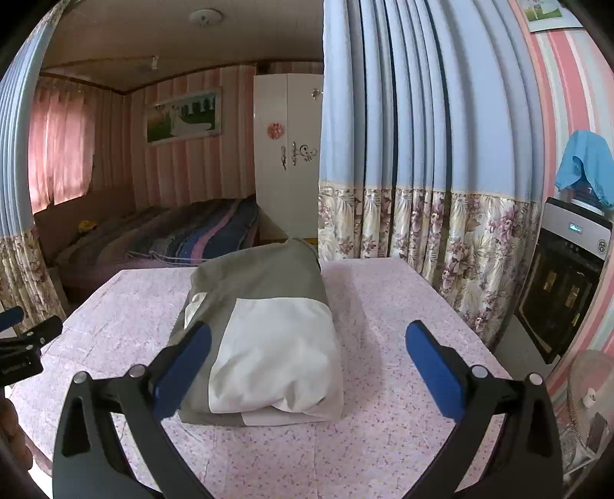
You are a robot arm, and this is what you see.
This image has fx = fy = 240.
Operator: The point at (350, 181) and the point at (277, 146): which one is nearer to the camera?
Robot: The point at (350, 181) is closest.
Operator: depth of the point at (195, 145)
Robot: The camera is 115.8 inches from the point at (195, 145).
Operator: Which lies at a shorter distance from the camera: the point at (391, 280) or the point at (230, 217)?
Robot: That would be the point at (391, 280).
